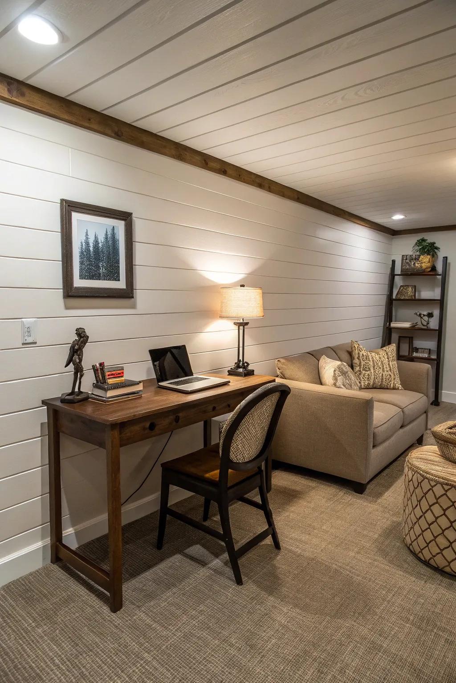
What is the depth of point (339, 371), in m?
3.648
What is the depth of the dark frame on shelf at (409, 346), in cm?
596.1
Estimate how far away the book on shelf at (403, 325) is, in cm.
571.1
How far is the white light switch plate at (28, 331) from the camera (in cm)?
210.5
